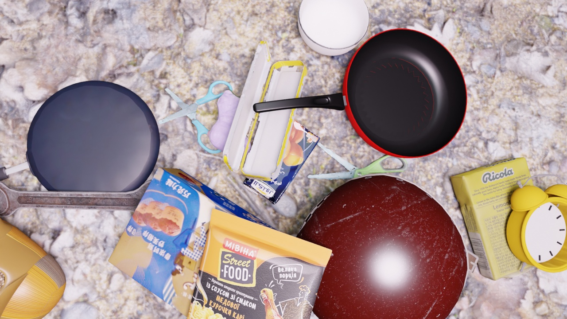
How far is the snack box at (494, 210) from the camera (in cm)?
66.9
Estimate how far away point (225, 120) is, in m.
0.625
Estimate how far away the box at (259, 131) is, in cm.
61.6
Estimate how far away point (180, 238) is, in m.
0.538
